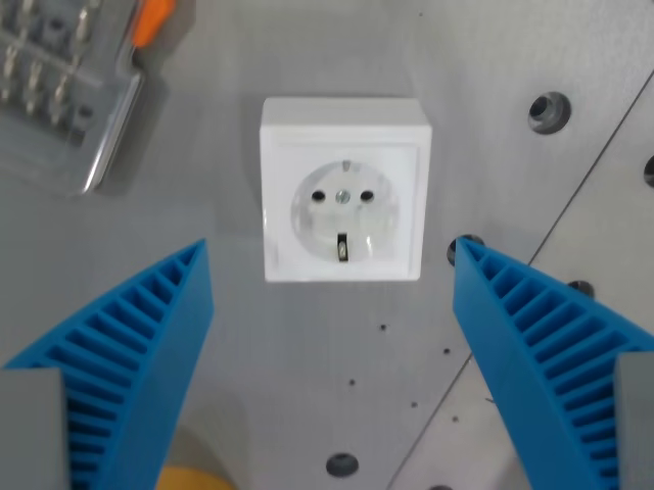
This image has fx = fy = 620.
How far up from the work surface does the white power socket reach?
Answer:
5.1cm
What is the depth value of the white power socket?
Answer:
23.7cm
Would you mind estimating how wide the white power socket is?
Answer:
6.1cm
